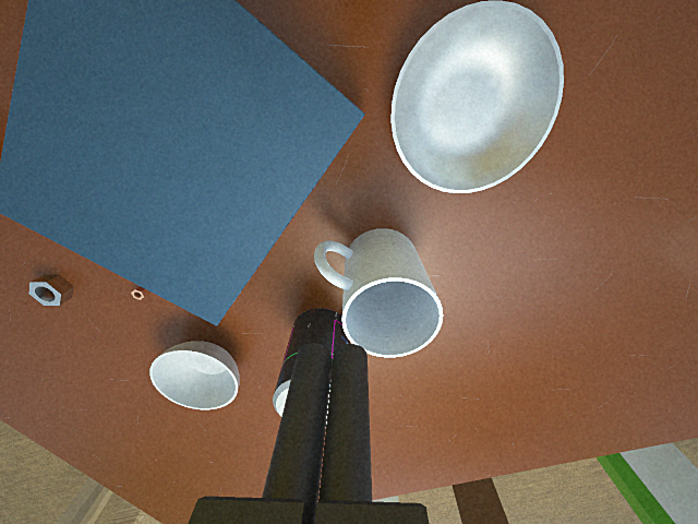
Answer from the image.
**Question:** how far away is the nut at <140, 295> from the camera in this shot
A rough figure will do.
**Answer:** 34 cm.

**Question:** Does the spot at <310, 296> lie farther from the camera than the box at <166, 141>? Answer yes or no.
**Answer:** Yes

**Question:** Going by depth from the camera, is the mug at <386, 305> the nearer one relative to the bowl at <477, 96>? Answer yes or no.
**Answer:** No

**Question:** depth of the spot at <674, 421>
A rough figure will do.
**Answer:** 44 cm.

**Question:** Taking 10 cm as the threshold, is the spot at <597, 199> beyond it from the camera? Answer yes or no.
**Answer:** Yes

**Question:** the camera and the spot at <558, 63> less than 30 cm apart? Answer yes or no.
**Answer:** Yes

